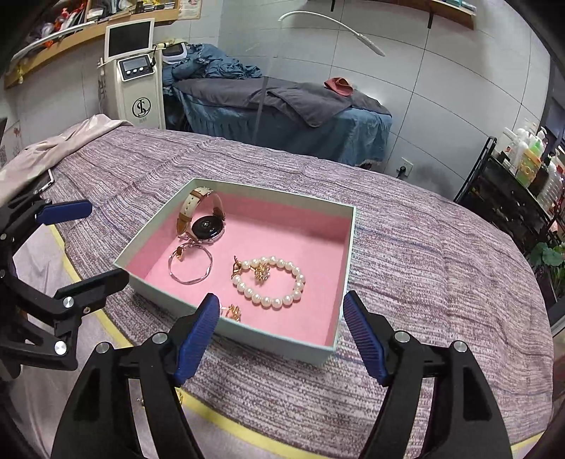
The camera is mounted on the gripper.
Q1. i need the depth for the surface at (333,386)
(a) 0.290 metres (b) 0.138 metres
A1. (b)

Q2. Depth-wise, the surface at (280,418) or the surface at (248,176): which comes first?
(a) the surface at (248,176) (b) the surface at (280,418)
A2. (b)

Q3. Checking: how far is the surface at (158,302) from my camera right now?
(a) 1.676 metres (b) 0.169 metres (c) 0.363 metres (d) 0.780 metres
A3. (b)

Q4. How far does the surface at (333,386) sit from the surface at (242,339)?
(a) 0.016 metres (b) 0.047 metres (c) 0.027 metres (d) 0.083 metres
A4. (d)

Q5. Checking: how far is the surface at (242,339) from my camera right now?
(a) 0.027 metres (b) 0.048 metres (c) 0.154 metres (d) 0.086 metres
A5. (c)

